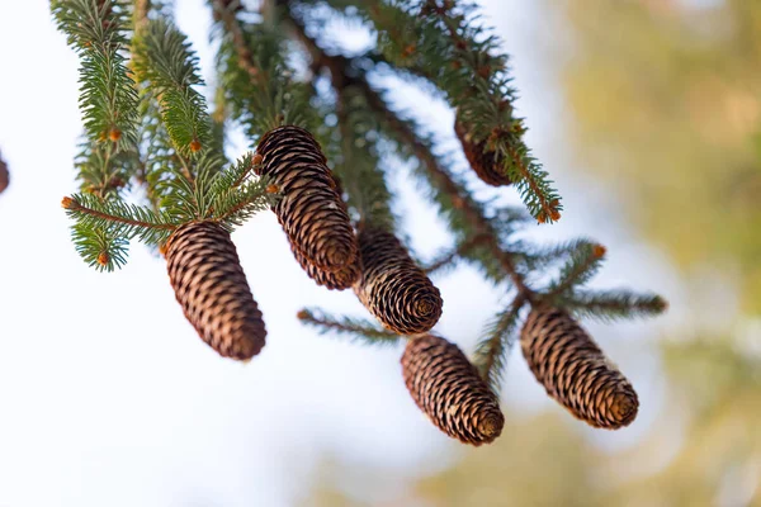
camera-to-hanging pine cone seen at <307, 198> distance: 595 mm
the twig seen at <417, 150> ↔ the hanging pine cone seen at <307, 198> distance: 253 mm
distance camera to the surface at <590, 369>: 680 mm
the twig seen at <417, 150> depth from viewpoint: 829 mm
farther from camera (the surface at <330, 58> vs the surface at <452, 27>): The surface at <330, 58>
